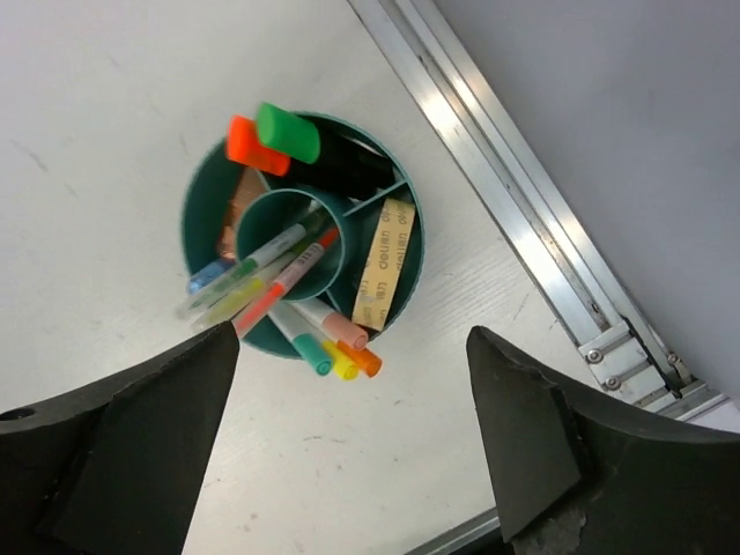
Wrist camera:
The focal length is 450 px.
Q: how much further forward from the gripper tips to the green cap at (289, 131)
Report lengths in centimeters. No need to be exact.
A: Looks like 14 centimeters.
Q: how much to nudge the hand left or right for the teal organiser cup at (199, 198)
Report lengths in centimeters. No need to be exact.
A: About 10 centimeters to the left.
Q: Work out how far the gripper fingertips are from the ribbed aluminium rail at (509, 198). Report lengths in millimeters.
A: About 259 millimeters.
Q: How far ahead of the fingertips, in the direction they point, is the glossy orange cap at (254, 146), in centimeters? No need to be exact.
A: 13 centimeters from the fingertips.
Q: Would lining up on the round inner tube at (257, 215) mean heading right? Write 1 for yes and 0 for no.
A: 0
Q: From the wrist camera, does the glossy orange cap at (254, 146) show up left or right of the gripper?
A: Should be left.
